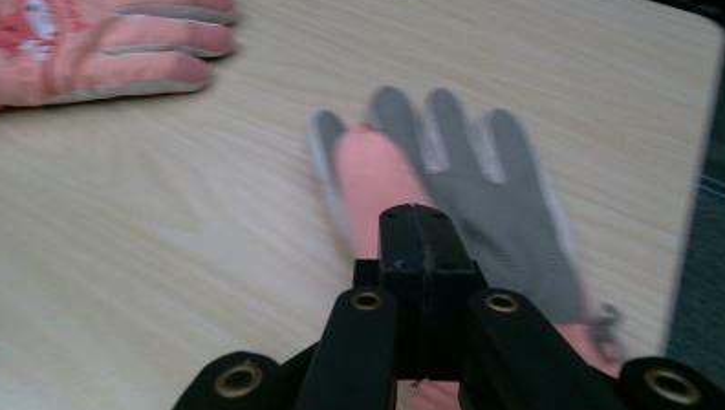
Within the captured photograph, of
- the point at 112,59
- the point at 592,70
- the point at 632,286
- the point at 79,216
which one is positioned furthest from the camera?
the point at 592,70

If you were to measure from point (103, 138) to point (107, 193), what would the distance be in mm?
43

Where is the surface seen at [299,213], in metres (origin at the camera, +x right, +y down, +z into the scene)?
(-0.033, 0.004, 0.211)

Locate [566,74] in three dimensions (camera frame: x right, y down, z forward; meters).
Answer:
(0.140, -0.090, 0.268)

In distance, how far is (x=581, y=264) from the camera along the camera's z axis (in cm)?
19.2

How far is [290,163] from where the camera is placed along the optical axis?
0.753 feet

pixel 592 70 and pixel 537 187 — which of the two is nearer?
pixel 537 187

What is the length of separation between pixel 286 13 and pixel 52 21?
14.9cm

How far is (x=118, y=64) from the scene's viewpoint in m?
0.237

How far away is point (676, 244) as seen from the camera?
198 mm

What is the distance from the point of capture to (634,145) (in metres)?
0.233

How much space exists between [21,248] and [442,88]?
243mm

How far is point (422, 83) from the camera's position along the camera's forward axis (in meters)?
0.265

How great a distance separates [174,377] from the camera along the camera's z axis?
0.545 ft

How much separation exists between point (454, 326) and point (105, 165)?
0.744 feet

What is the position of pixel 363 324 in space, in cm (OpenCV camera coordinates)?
(0.0, 2.0, 6.5)

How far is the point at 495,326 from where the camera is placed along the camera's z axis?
65 millimetres

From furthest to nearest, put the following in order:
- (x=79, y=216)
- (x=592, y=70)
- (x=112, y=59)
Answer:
(x=592, y=70) → (x=112, y=59) → (x=79, y=216)

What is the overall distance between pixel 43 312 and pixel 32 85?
0.134 m

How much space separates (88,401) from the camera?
0.529ft

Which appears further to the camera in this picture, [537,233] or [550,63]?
[550,63]

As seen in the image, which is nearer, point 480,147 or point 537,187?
point 537,187

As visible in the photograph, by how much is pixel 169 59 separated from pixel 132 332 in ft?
0.530
